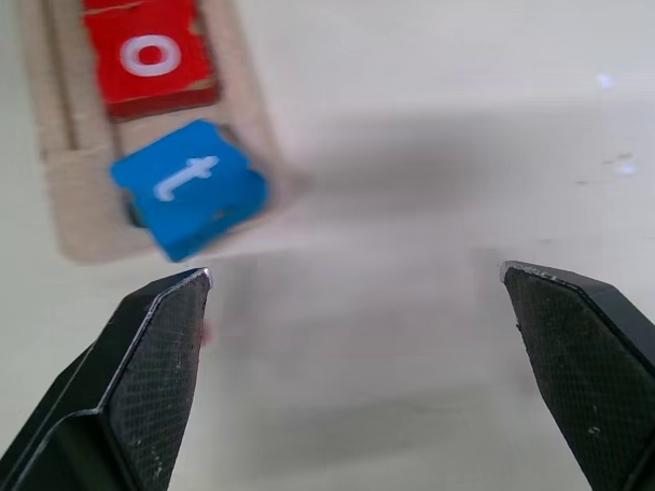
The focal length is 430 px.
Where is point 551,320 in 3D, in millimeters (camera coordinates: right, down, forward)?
(44, 15, 83)

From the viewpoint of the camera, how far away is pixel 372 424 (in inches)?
4.33

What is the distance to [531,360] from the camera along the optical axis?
0.09m

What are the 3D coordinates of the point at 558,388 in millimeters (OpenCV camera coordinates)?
(44, 27, 80)

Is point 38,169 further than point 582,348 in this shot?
Yes

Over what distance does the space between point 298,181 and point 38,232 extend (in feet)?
0.24

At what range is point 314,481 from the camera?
9.9 cm

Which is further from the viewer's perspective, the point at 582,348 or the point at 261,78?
the point at 261,78

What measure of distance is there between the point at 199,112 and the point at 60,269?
0.193ft

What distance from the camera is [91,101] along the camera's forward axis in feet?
0.40

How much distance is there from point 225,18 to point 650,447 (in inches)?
5.94

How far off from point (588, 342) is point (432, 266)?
0.06 meters

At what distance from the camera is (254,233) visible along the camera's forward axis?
0.399 ft

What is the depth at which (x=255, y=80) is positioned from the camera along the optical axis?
0.442ft

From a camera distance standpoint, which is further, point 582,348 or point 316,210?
point 316,210

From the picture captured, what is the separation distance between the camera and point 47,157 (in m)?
0.12

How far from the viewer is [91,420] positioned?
0.06 metres

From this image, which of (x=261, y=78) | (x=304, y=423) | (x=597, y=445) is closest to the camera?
(x=597, y=445)

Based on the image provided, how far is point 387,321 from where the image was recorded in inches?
4.70

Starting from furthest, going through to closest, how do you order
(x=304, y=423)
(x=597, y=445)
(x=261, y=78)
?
(x=261, y=78)
(x=304, y=423)
(x=597, y=445)

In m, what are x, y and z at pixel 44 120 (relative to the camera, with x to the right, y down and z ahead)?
(-0.080, -0.036, 0.118)

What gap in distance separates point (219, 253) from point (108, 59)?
0.204 feet
